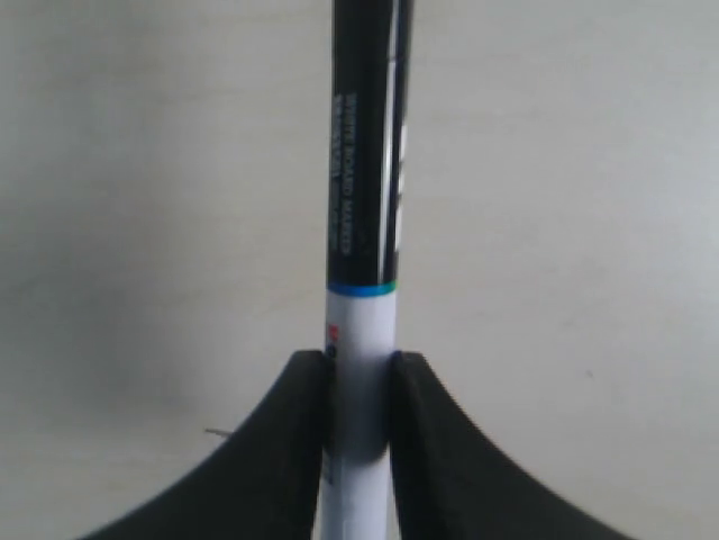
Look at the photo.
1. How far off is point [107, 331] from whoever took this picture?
154mm
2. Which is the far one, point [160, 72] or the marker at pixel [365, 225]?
point [160, 72]
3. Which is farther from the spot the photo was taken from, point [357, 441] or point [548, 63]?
point [548, 63]
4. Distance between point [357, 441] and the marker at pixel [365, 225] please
43mm
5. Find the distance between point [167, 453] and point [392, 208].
114mm
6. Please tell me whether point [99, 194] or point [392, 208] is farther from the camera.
point [99, 194]
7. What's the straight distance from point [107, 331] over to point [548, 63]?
141mm
